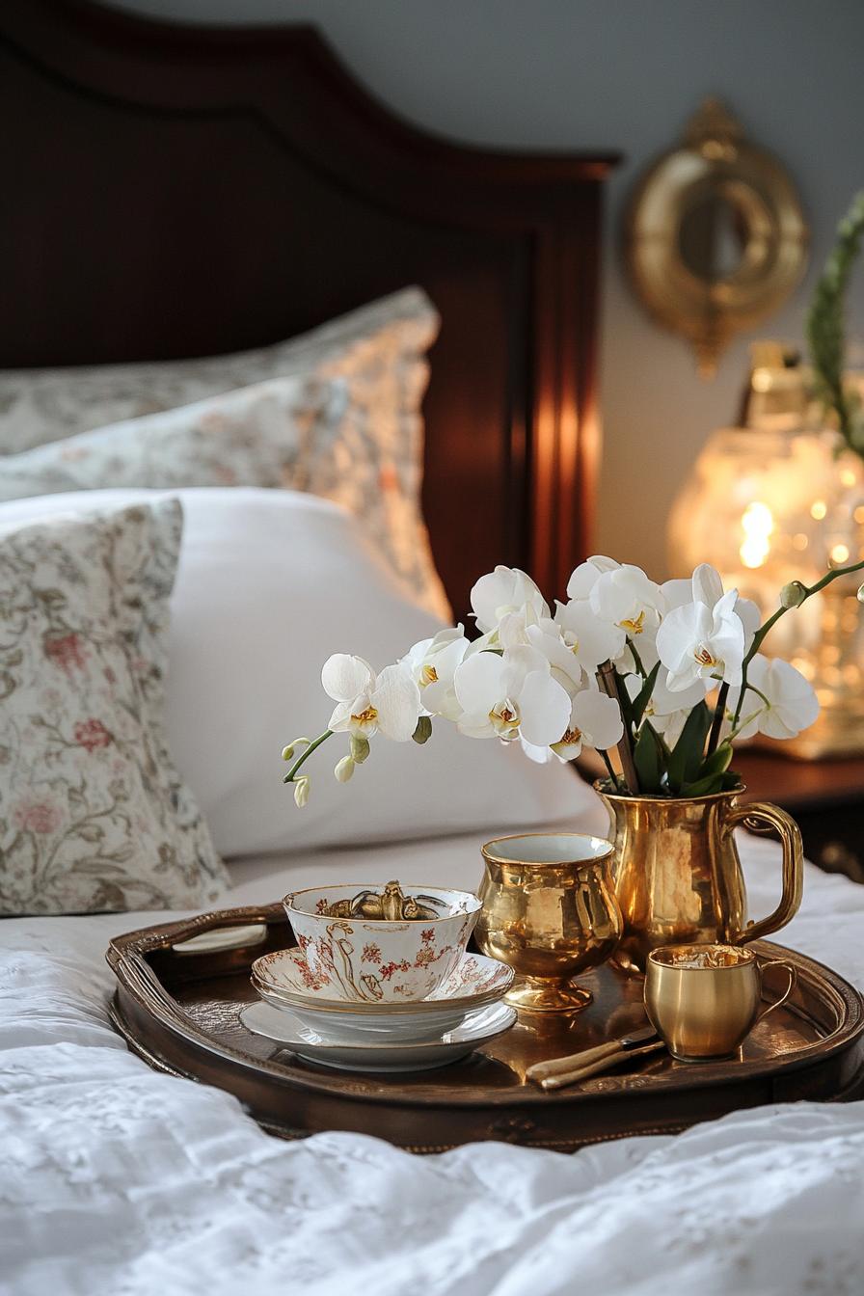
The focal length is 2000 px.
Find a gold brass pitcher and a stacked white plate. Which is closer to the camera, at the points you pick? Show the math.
Gold brass pitcher: pixel (690, 870), depth ≈ 120.7 cm
Stacked white plate: pixel (380, 1021), depth ≈ 109.5 cm
Compare the depths: 109.5 < 120.7
Closer to the camera: stacked white plate
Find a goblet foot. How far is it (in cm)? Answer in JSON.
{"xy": [548, 995], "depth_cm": 120.8}
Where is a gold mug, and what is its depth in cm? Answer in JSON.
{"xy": [548, 914], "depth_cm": 117.4}
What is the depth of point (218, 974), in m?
1.300
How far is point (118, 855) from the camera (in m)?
1.429
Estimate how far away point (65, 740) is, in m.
1.432
